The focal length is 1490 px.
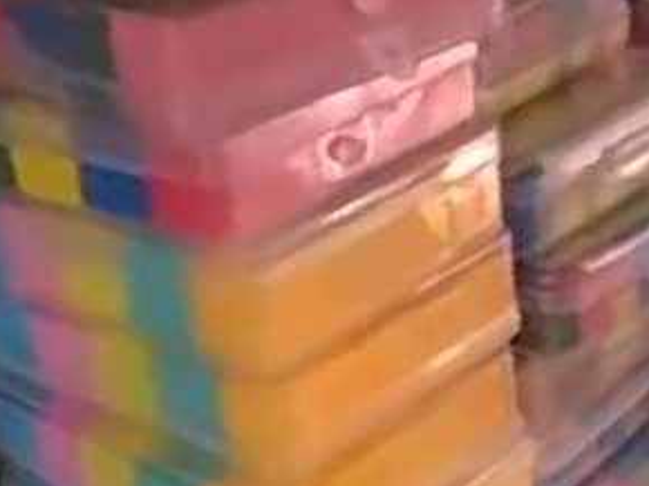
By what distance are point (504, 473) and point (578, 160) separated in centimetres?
8.0

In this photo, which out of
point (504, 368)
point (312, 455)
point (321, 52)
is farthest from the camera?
point (504, 368)

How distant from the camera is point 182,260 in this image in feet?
0.978

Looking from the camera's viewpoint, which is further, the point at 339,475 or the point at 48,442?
the point at 48,442

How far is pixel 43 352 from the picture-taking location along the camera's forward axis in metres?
0.349

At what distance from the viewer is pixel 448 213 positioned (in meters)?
0.337

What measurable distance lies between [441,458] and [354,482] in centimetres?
2.7

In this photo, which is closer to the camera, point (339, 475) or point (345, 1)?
point (345, 1)

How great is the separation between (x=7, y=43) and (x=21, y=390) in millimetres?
92

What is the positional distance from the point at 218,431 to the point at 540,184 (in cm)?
10.2

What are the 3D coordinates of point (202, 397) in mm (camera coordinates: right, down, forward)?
(-26, 32, 313)

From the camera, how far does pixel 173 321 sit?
1.008 feet

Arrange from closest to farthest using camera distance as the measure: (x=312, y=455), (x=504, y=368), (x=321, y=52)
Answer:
(x=321, y=52), (x=312, y=455), (x=504, y=368)

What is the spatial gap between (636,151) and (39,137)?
155 millimetres

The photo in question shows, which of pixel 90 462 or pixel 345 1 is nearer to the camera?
pixel 345 1

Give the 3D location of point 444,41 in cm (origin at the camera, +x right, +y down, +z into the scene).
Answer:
(2.4, -4.0, 29.9)

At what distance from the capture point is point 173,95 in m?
0.274

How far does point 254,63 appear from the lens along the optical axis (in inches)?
10.94

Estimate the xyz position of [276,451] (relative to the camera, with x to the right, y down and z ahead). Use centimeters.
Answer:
(-1.0, 4.4, 31.4)

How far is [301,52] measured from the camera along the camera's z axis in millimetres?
282

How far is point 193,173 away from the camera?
279 mm

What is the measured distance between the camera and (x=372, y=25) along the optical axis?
289 mm

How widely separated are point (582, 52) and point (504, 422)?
10.2 cm
